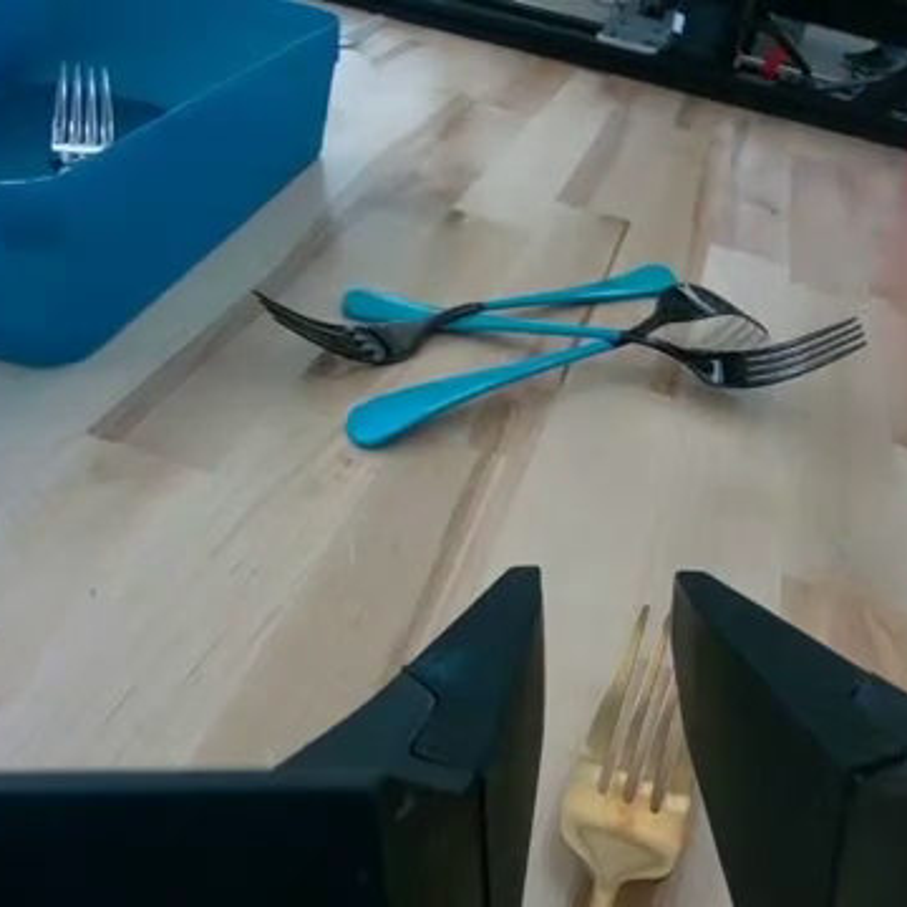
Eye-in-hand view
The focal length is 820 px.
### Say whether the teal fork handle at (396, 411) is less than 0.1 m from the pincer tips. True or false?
false

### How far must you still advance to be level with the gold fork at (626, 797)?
Approx. 2 in.

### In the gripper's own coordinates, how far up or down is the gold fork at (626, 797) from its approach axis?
Go 3 in down.

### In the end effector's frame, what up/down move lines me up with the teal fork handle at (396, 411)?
Shift 1 in down.

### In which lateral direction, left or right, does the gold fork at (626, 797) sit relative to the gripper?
Pretty sure it's right.

